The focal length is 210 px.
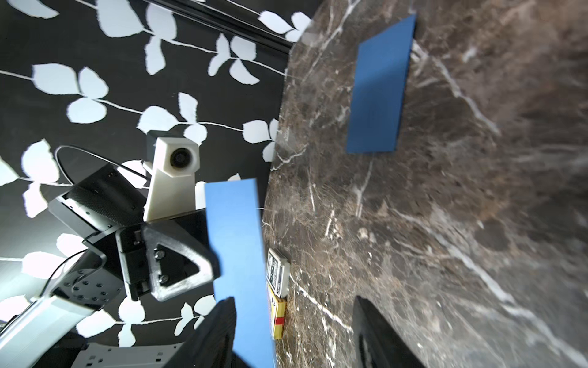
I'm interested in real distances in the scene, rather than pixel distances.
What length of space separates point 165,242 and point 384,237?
195 mm

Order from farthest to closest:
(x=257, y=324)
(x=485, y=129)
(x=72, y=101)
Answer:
(x=72, y=101) > (x=257, y=324) > (x=485, y=129)

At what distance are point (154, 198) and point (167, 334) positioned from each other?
2.546ft

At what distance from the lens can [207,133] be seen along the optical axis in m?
0.657

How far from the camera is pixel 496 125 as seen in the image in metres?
0.126

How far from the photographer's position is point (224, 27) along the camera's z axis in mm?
611

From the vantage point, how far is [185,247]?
16.4cm

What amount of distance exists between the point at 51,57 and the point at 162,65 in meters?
0.247

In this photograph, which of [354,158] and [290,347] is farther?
[290,347]

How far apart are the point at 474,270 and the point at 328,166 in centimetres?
21.4

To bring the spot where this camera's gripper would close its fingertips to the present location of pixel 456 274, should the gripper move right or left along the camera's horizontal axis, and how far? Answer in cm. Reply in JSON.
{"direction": "right", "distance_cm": 10.9}

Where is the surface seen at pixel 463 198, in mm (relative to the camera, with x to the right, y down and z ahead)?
(116, 6, 138)

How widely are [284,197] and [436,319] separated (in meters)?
0.388

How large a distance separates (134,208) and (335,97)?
30.9cm

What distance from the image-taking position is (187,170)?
0.638ft

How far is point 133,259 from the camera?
0.178 meters

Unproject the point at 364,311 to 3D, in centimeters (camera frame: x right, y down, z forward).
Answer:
(2.8, 4.4, 8.0)

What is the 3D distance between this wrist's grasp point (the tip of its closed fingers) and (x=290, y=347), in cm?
33.0

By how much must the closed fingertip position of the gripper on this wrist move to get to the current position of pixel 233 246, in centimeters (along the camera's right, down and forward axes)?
(-4.4, -1.1, 6.1)

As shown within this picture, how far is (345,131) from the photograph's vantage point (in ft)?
0.934

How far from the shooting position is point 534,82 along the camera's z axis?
4.45 inches

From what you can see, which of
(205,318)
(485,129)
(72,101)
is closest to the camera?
(205,318)

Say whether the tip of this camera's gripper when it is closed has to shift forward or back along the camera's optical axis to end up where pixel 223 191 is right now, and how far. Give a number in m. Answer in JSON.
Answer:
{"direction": "forward", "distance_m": 0.059}

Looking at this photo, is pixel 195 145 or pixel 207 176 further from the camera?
pixel 207 176

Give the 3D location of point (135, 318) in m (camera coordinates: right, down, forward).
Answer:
(-0.518, 0.400, 0.682)

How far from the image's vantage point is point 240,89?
66.3cm
